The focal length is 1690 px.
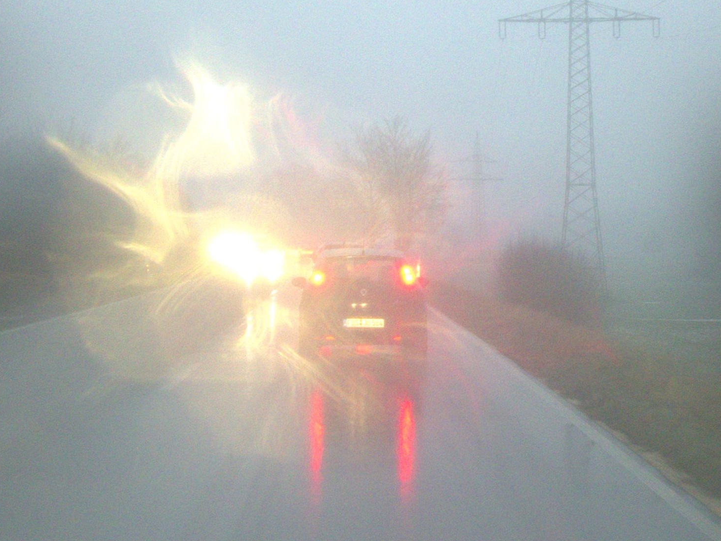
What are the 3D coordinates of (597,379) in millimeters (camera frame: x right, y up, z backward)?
(2542, -1165, -18146)

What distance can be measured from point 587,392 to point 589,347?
4752 millimetres

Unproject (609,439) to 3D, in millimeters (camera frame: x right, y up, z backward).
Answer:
(2014, -1356, -13671)

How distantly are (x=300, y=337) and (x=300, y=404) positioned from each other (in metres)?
0.82

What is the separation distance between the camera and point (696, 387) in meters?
15.5

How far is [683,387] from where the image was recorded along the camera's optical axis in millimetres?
15364

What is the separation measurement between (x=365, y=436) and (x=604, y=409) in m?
5.64

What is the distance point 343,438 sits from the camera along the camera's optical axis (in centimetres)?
2064

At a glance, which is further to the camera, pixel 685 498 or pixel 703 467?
pixel 703 467

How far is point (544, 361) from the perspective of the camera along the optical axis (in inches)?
834

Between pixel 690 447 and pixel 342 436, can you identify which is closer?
pixel 690 447

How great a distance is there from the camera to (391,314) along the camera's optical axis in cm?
2075

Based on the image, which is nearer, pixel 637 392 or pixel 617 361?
pixel 637 392

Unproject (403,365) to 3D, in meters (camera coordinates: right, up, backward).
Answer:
(0.52, -1.16, -20.69)

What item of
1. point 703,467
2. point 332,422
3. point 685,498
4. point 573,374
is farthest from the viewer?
point 332,422

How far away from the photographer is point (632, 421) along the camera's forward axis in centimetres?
1440

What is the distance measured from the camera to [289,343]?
20855mm

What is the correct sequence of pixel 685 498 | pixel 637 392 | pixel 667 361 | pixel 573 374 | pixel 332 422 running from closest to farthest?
pixel 685 498 < pixel 637 392 < pixel 667 361 < pixel 573 374 < pixel 332 422

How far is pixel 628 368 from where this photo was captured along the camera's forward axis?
63.9 ft

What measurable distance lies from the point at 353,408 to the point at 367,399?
8.0 inches

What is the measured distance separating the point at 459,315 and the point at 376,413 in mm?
1580

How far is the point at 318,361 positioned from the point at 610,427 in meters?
7.14

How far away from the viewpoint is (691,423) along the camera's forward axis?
44.0ft
